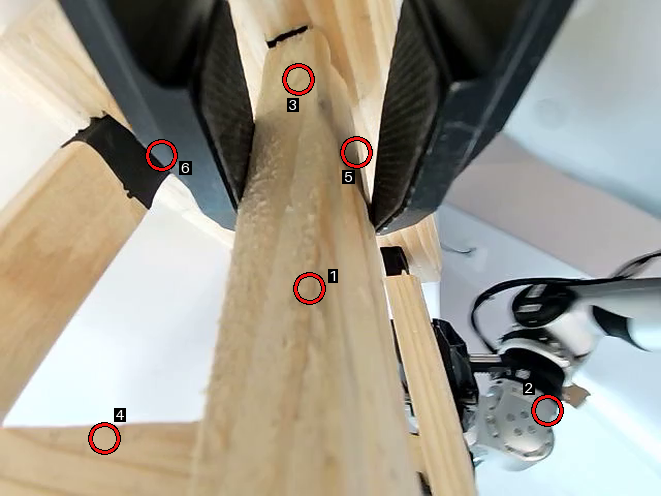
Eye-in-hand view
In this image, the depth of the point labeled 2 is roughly 27.8 cm.
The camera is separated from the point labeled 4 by 6.5 cm.
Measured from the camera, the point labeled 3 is 8.9 cm away.
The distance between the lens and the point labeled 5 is 9.1 cm.
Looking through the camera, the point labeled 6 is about 6.2 cm away.
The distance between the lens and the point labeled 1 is 5.7 cm.
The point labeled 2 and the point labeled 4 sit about 34.3 cm from each other.
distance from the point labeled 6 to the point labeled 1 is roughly 3.9 cm
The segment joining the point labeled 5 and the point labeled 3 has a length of 2.6 cm.
